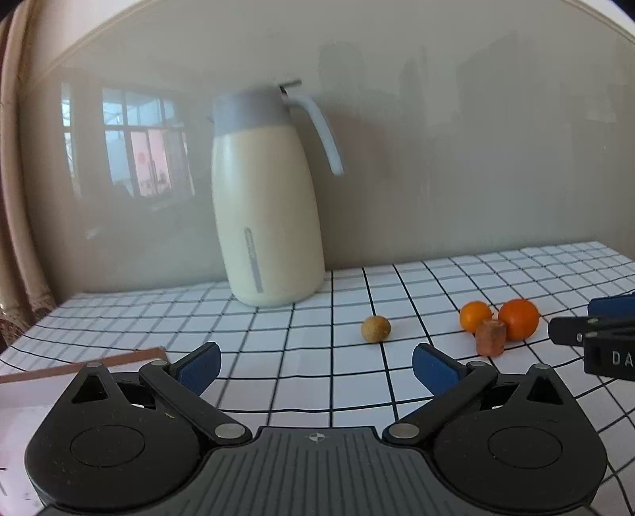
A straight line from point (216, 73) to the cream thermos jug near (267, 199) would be 25cm long.
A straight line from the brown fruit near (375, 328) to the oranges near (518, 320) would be 14cm long.
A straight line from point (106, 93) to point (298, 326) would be 54cm long.
